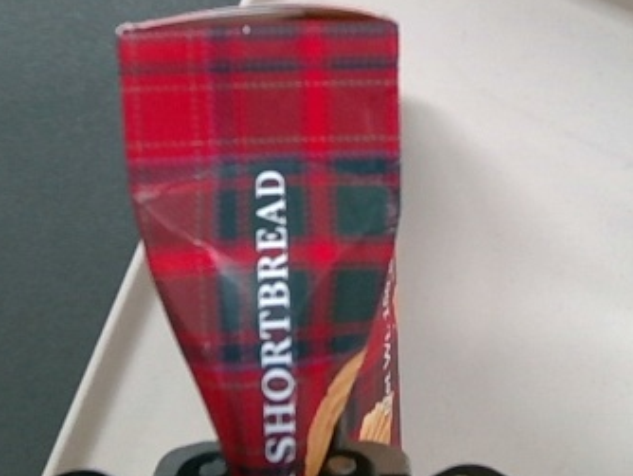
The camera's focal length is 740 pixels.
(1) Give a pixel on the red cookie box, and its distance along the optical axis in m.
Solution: (x=271, y=268), 0.105 metres
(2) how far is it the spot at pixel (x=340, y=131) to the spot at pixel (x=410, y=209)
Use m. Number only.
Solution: 0.125
